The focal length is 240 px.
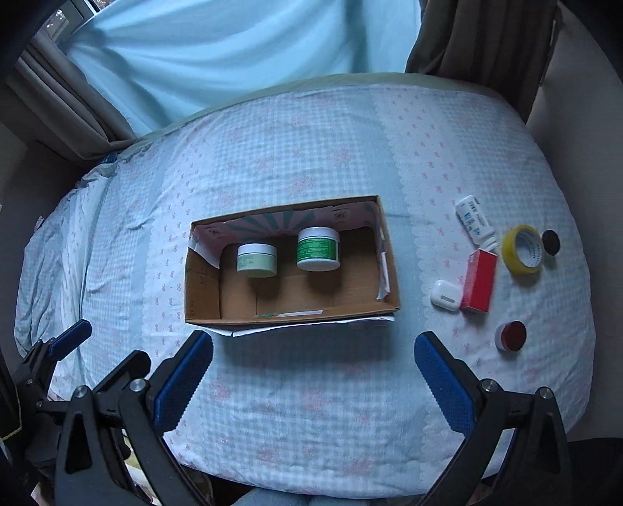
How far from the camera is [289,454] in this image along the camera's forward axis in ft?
1.066

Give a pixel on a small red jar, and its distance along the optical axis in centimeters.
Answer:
[511,336], 27.7 centimeters

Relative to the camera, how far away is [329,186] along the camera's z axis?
448 mm

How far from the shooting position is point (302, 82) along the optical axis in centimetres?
56.1

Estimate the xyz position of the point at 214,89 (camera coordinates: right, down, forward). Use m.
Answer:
(-0.400, -0.725, 0.726)

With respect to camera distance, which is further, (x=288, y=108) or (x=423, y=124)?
(x=288, y=108)

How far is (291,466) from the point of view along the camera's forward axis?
31.7 centimetres

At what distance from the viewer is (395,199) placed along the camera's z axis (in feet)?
1.366

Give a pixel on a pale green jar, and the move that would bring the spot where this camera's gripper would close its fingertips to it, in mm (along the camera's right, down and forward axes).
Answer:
(257, 260), offset (-87, -44, 243)

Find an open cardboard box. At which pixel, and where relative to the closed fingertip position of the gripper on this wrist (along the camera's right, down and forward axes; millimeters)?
[201, 288], offset (-189, 4, 245)

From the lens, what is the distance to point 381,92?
491 millimetres

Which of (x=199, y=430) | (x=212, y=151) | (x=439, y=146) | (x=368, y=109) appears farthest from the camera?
(x=212, y=151)

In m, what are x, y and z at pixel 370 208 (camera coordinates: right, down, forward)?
(0.090, -0.087, 0.349)

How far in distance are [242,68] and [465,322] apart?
1049 mm

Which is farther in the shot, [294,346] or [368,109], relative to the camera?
[368,109]

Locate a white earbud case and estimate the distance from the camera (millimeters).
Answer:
(444, 295), 345 millimeters

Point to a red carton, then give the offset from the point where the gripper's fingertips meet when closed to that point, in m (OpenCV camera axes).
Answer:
(479, 286), offset (0.271, -0.001, 0.187)

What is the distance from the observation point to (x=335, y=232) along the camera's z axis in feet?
1.213

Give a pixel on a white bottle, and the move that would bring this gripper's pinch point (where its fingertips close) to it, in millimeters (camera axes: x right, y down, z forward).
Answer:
[477, 222], offset (288, -111, 209)

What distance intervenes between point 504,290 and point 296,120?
0.588m

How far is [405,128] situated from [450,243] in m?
0.286

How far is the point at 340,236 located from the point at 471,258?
24.3 centimetres

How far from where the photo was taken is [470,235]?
1.219 ft
